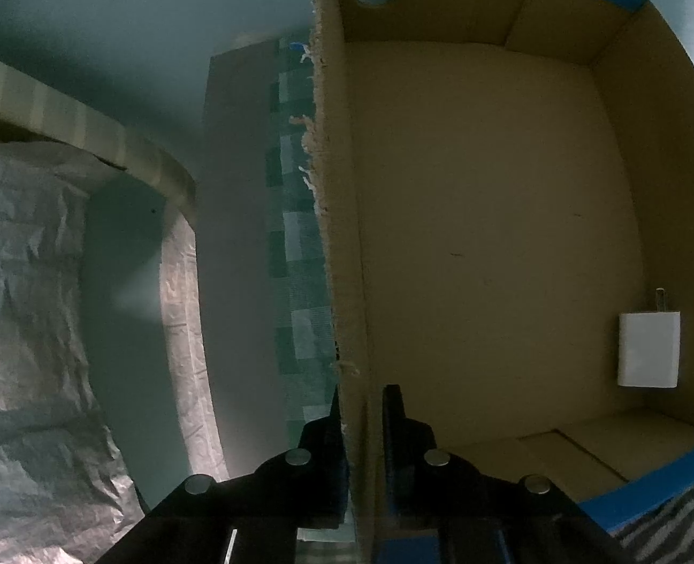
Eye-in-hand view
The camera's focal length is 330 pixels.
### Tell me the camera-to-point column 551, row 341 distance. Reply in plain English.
Roughly 17.9 centimeters from the viewpoint.

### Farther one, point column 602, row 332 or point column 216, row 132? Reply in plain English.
Point column 216, row 132 sits farther back.

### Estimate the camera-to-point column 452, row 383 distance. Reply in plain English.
Roughly 18.3 centimeters.

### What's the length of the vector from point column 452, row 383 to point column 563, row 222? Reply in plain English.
Best guess: 13.1 centimeters.

